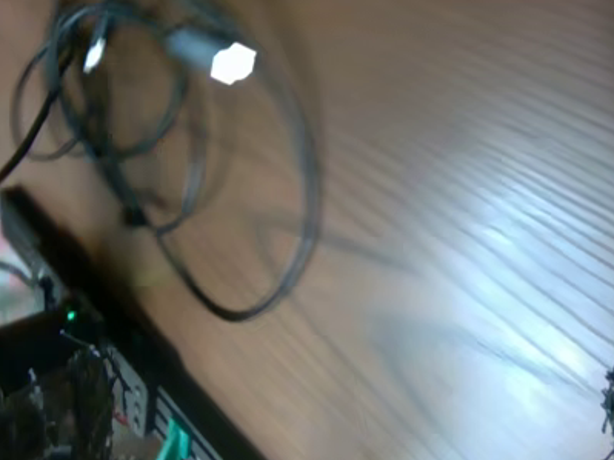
**Question:** which is deeper the surface at (480,86) or the surface at (119,451)
**Answer:** The farther one is the surface at (119,451).

**Question:** how far between the surface at (553,102) and the surface at (74,382)
(in metres)
**Answer:** Just about 0.152 meters.

**Question:** The surface at (494,394) or the surface at (83,385), which one's closer?
**Answer:** The surface at (83,385) is in front.

